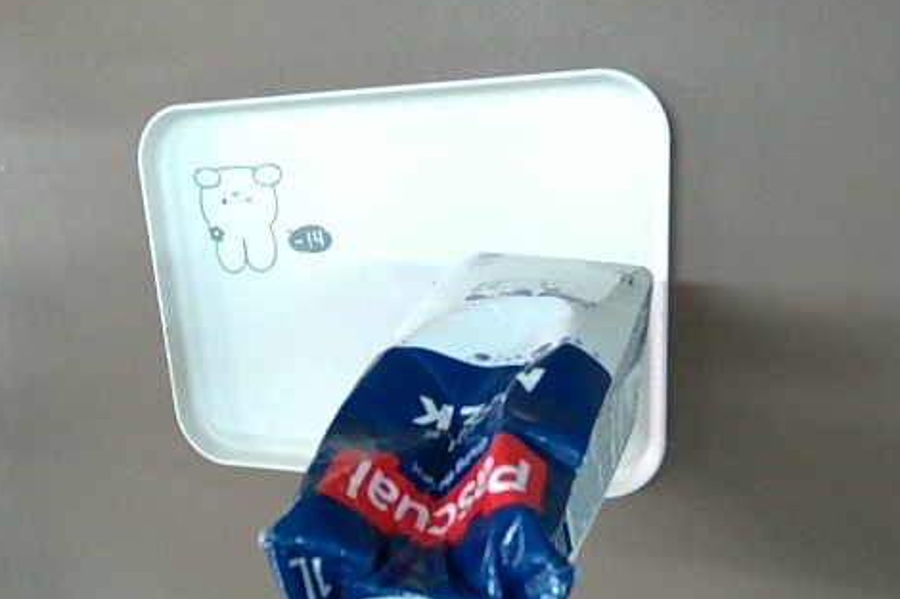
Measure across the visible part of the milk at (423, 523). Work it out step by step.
True span ≈ 5.2 cm
Edges: (299, 491), (571, 563)
Span in the image = sqrt((571 - 299)^2 + (563 - 491)^2) = 281 px
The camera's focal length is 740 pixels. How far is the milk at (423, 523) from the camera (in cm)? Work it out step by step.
Distance from the camera = focal length * true span / span in the image = 740 * 5.2 / 281 = 13.7 cm
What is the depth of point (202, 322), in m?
0.465
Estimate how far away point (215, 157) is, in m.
0.434
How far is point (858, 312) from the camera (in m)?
0.352
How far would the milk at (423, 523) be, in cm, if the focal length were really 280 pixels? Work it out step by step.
Distance from the camera = focal length * true span / span in the image = 280 * 5.2 / 281 = 5.2 cm
